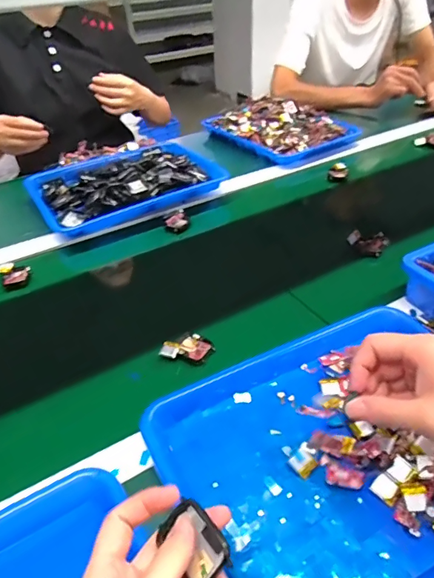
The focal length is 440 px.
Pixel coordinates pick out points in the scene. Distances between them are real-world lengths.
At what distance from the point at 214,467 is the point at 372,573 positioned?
14.8cm

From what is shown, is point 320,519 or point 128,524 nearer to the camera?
point 128,524

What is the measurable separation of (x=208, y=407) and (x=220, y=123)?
30.36 inches

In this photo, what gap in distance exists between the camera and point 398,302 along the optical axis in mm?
593

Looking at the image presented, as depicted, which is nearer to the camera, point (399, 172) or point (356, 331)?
point (356, 331)

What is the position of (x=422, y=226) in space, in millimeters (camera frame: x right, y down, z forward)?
(658, -201, 1422)

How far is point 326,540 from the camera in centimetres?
35.6

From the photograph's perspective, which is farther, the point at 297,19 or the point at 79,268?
the point at 297,19

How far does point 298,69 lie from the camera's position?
1.192 meters

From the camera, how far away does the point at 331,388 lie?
0.458 meters

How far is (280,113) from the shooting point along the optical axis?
100.4cm

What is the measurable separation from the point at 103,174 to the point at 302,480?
653 millimetres

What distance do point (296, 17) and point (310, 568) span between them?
1.213m

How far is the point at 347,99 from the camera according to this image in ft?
3.685

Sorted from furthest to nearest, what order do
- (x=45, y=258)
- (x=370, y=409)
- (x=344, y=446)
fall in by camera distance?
(x=45, y=258), (x=344, y=446), (x=370, y=409)

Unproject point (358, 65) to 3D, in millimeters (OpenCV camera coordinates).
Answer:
(406, -643, 1277)

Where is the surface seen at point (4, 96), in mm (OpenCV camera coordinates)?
(-464, -421, 971)

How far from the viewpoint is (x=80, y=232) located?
2.336ft

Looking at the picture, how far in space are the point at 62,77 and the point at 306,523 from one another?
3.401 feet

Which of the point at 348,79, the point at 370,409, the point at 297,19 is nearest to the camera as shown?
the point at 370,409

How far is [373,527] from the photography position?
0.364 m

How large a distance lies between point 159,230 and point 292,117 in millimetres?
478

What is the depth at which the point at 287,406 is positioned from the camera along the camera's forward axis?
455 millimetres
